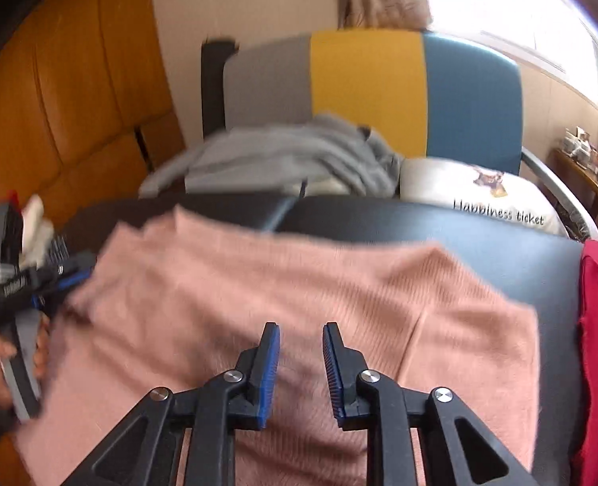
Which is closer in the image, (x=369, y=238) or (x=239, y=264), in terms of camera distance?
(x=239, y=264)

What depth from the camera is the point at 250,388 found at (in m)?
0.07

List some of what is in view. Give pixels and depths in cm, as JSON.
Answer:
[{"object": "pink ribbed knit garment", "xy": [290, 288], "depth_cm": 18.5}, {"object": "white cushion", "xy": [476, 193], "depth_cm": 46.5}, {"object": "dark table", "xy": [445, 229], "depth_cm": 26.1}]

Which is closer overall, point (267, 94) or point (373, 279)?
point (373, 279)

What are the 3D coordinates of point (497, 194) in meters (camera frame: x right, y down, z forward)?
(0.483, -0.132, 0.447)

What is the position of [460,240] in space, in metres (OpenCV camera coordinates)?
(0.189, -0.007, 0.243)

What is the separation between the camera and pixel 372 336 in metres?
0.15

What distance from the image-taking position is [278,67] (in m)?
0.73

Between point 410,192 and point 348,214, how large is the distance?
13.55 inches

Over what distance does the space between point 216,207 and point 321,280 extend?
0.25 m

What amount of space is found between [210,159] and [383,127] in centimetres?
55.8

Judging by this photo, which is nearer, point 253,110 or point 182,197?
point 182,197

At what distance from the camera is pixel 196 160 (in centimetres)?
74.9

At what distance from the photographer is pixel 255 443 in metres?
0.11

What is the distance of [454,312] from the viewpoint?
15.3 centimetres

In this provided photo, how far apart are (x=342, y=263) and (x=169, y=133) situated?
144.1 cm

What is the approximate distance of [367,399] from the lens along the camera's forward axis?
0.07 m

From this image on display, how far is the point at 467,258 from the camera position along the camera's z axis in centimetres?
22.0
